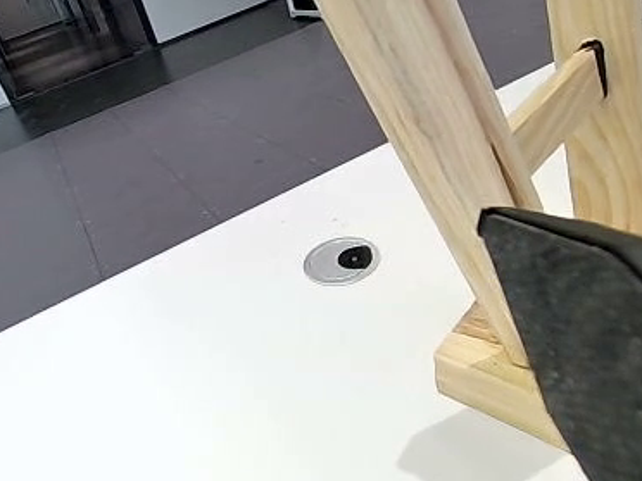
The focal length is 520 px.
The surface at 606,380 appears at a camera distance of 7.1 cm.
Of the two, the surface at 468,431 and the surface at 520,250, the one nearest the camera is the surface at 520,250.
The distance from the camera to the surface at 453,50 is 18.6 cm.
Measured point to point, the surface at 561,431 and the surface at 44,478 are 34.0 cm apart.
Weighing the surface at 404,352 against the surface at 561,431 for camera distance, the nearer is the surface at 561,431.
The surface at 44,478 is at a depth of 32.1 cm.
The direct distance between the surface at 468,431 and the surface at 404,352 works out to 6.9 cm.
